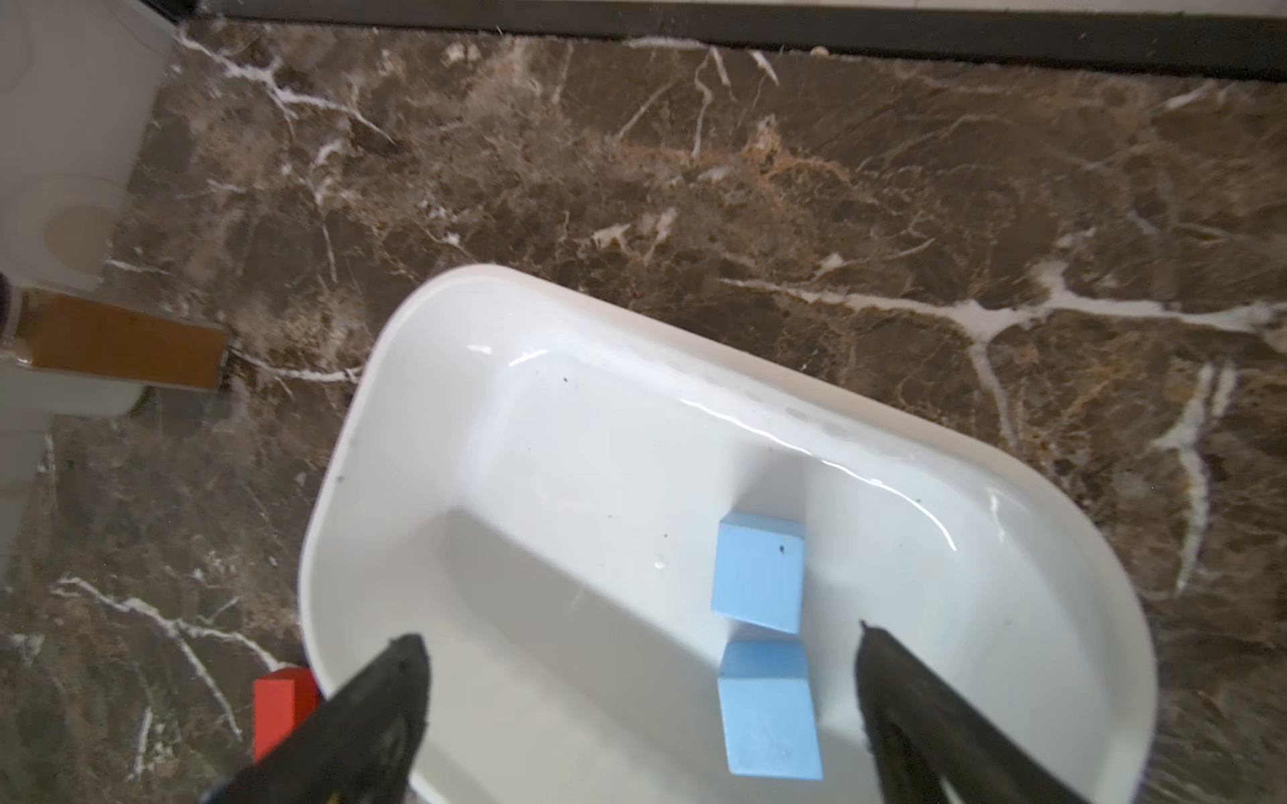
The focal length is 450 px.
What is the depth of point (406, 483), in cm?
20.1
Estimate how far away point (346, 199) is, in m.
0.286
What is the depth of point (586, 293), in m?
0.223
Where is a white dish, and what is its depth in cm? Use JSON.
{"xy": [445, 347], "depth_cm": 18.9}
